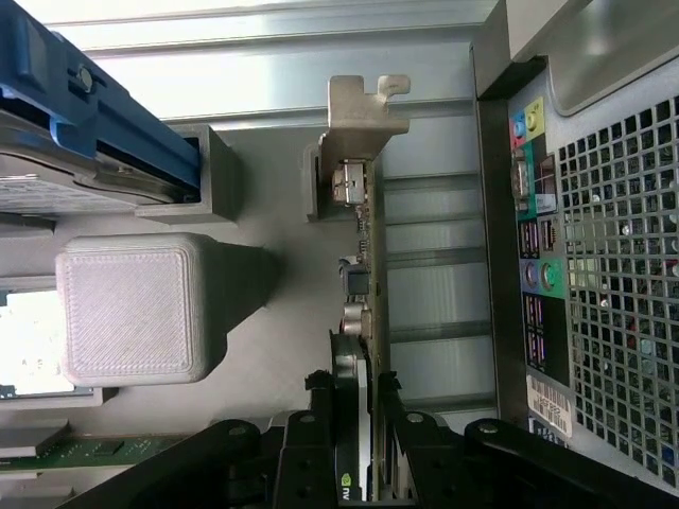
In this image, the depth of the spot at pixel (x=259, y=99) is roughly 0.223 m.
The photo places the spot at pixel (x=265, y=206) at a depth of 0.220 m.
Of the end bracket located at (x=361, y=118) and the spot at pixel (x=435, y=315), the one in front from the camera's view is the end bracket located at (x=361, y=118).
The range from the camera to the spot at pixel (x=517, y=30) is 0.163 m.
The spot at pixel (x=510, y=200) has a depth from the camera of 0.206 m.
